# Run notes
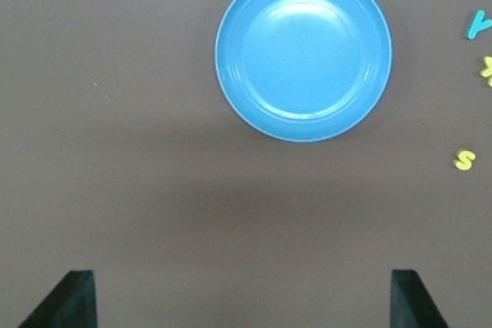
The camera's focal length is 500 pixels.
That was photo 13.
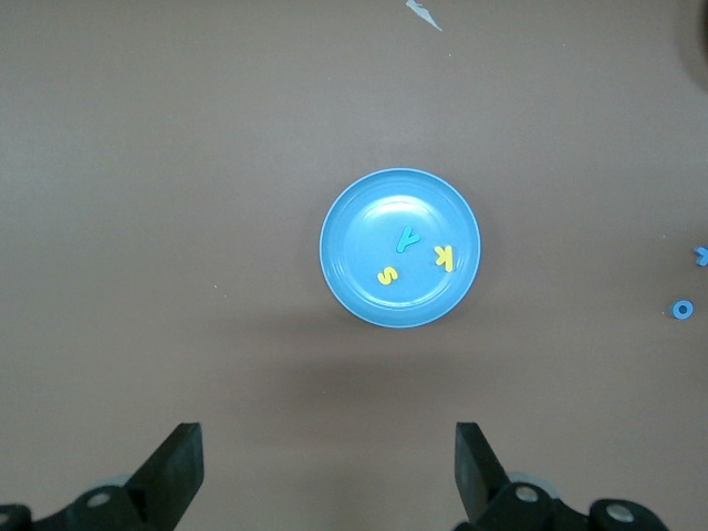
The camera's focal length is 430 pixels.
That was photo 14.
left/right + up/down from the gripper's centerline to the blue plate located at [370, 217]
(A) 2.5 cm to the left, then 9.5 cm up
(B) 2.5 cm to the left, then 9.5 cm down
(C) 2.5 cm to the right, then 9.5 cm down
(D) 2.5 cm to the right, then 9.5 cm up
D

